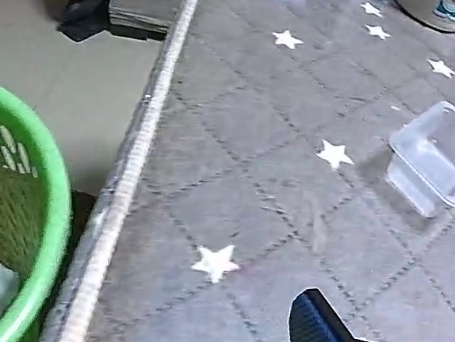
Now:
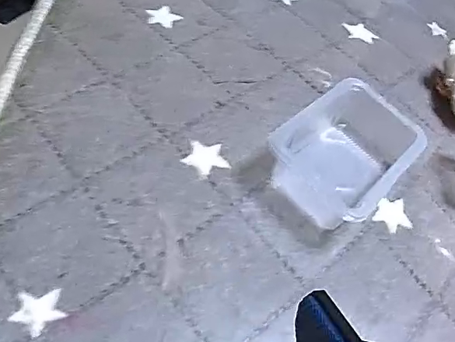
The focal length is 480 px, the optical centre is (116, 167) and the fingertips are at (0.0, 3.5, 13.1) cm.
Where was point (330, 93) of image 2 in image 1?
[428, 112]
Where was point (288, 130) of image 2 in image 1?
[398, 138]
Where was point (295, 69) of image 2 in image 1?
[394, 93]
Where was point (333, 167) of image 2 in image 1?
[429, 170]
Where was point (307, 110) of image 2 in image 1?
[410, 124]
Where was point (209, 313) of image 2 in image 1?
[348, 272]
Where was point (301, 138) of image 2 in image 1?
[405, 146]
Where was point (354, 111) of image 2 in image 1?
[444, 129]
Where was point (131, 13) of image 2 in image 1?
[260, 34]
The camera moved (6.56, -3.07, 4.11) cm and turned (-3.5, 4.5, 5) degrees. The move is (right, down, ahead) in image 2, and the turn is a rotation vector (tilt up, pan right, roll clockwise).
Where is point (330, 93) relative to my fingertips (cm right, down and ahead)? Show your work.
Match in image 1: (428, 112)
Lens distortion: too large to triangulate
Depth ~ 23.8 cm
Right of the camera ~ 11.6 cm
Down from the camera ~ -4.0 cm
Offset = (right, down, depth) - fingertips = (11.6, -4.0, 23.8) - (0.0, 3.5, 13.1) = (11.6, -7.5, 10.7) cm
Would the fingertips close on that exact spot? no
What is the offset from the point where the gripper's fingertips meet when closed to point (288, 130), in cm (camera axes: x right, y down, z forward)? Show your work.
Match in image 1: (398, 138)
Lens distortion: too large to triangulate
Depth ~ 22.3 cm
Right of the camera ~ 8.4 cm
Down from the camera ~ -1.8 cm
Offset = (right, down, depth) - fingertips = (8.4, -1.8, 22.3) - (0.0, 3.5, 13.1) = (8.4, -5.3, 9.2) cm
Would the fingertips close on that exact spot? no
